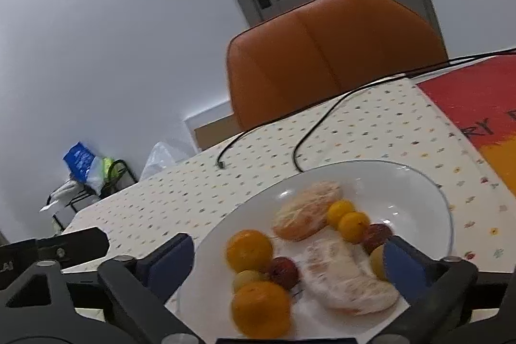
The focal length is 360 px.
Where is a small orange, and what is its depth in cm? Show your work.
Location: (352, 225)
Opposite edges: (345, 240), (360, 212)
Apparent size = √((360 − 345)² + (240 − 212)²) = 32 px
True size ≈ 2.4 cm
Depth = focal length × true size / apparent size = 360 × 2.4 / 32 = 27.0 cm
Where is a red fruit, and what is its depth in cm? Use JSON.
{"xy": [283, 271], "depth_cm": 24.9}
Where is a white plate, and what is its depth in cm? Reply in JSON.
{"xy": [395, 195], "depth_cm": 27.1}
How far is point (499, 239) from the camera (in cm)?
21.1
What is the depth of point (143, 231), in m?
0.460
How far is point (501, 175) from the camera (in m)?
0.270
